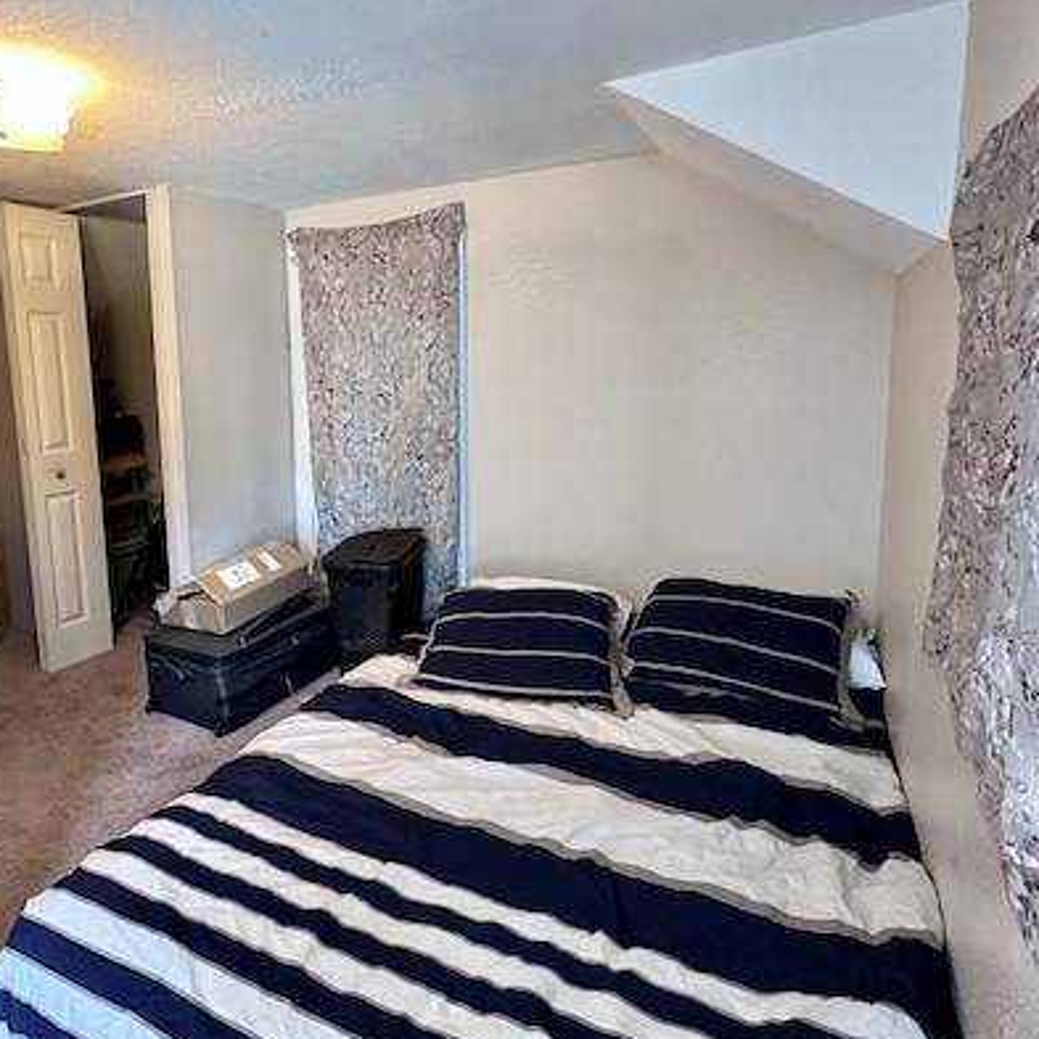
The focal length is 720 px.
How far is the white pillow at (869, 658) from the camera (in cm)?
214.5
